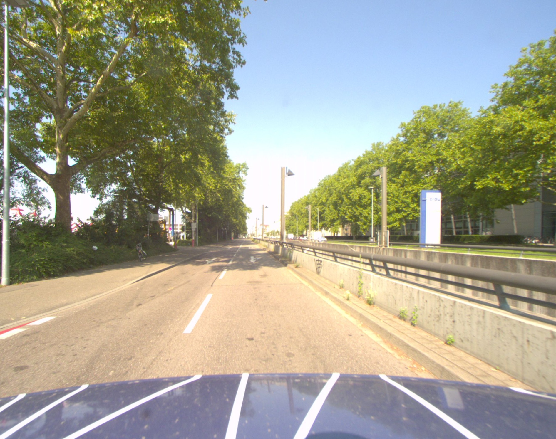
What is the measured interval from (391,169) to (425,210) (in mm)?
14219

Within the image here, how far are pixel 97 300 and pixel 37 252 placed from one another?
4.22 meters

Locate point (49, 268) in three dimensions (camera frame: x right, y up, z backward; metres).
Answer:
(-8.08, -1.71, -8.45)

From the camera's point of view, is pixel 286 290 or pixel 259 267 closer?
pixel 286 290

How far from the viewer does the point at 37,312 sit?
548cm

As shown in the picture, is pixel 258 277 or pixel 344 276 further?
pixel 258 277

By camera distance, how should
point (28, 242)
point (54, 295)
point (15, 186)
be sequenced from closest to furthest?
point (54, 295), point (28, 242), point (15, 186)

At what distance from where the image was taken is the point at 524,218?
47.2 meters

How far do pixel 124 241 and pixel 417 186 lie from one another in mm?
31766

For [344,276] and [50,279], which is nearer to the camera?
[344,276]

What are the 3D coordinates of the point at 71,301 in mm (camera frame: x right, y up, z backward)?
(-5653, -2228, -6545)

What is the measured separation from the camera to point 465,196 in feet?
106

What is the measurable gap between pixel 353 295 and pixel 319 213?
239 ft

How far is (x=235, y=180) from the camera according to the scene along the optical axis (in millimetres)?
43875

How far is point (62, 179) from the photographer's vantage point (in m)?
11.1

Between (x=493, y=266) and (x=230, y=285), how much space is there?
36.2 ft

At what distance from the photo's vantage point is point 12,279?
7.37 metres

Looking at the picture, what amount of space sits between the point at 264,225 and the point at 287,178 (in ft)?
80.2

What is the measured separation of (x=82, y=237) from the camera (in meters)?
13.9

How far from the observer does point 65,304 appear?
625cm

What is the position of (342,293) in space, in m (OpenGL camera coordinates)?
(1.62, -1.93, -7.02)

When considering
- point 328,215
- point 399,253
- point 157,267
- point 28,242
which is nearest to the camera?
point 28,242

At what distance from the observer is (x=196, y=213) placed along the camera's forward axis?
1659 inches
